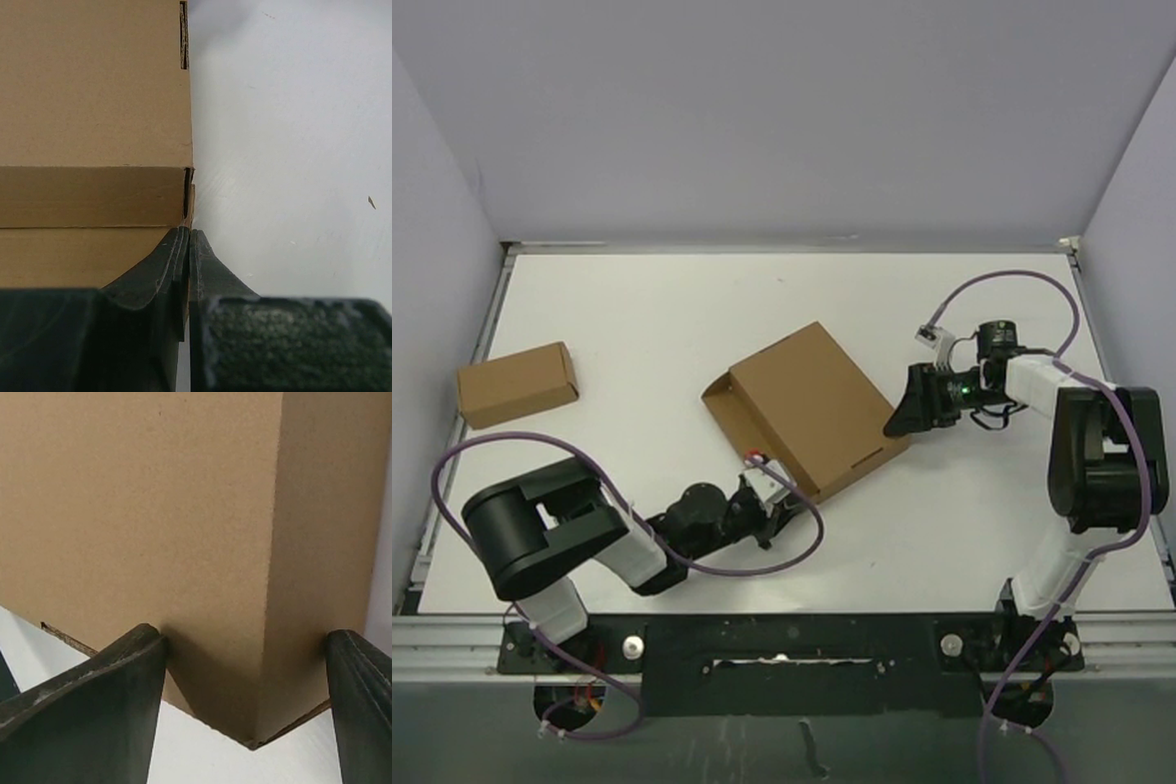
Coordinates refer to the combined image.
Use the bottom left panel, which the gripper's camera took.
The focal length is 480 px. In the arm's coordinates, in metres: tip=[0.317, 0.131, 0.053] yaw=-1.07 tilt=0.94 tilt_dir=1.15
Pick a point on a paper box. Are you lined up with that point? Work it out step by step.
Paper box: at (149, 458)
Where the gripper would land if it went straight down: (246, 635)
Offset right in the picture: about -0.028 m
Offset up in the picture: about 0.054 m
Picture right, in the arm's axes = (cos(yaw), sin(yaw)) = (cos(-1.07), sin(-1.07)) = (0.480, -0.877)
Picture up, in the arm's axes = (-sin(yaw), cos(yaw)) = (0.877, 0.480)
Move = offset right * picture right + offset up * picture up = -0.028 * (0.480, -0.877) + 0.054 * (0.877, 0.480) = (0.034, 0.050) m
New position = tip + move = (0.317, 0.131) + (0.034, 0.050) = (0.351, 0.181) m
Length of the move = sqrt(0.034^2 + 0.050^2) = 0.060 m
Lined up (within 0.02 m)? 0.060 >= 0.02, so no
